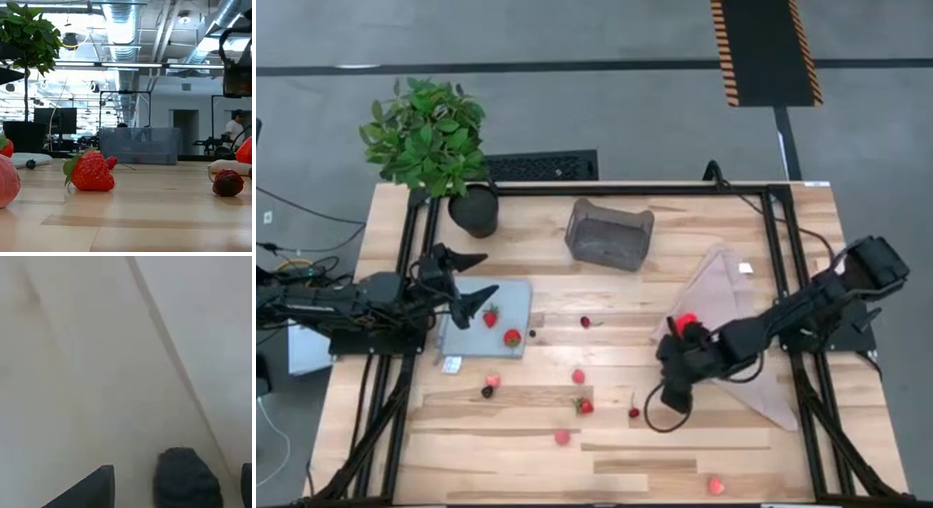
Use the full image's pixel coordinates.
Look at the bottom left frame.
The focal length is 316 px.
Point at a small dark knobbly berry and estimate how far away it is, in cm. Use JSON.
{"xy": [186, 489], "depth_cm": 11.4}
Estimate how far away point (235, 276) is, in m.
0.118
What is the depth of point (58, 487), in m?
0.125
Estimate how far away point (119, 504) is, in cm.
12.0
